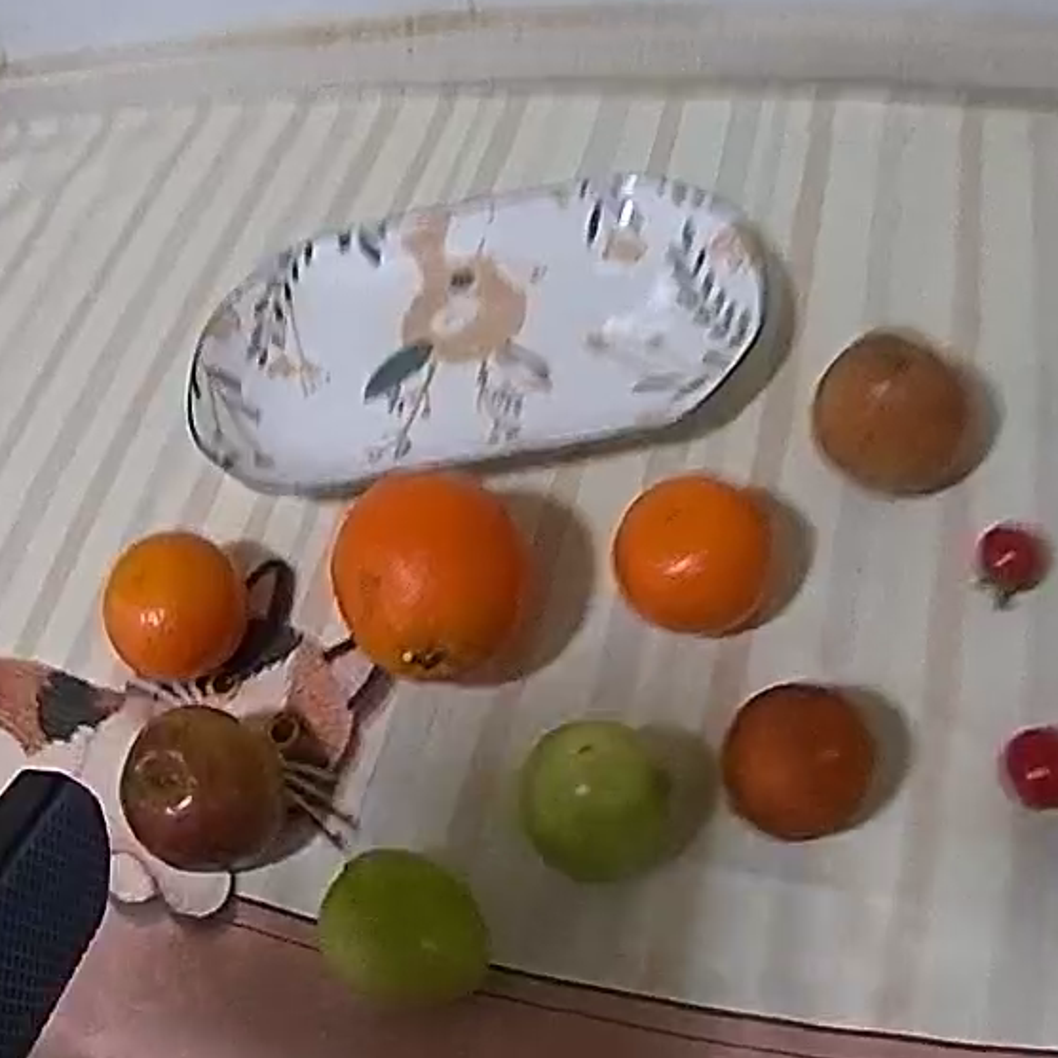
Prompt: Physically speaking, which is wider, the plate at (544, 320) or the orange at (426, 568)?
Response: the plate

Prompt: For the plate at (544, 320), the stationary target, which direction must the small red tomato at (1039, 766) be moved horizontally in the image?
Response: left

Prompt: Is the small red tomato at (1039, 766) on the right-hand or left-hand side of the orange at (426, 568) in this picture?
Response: right

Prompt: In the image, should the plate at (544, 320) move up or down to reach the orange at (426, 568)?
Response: down

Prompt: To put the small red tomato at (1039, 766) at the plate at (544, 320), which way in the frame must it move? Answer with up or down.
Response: up

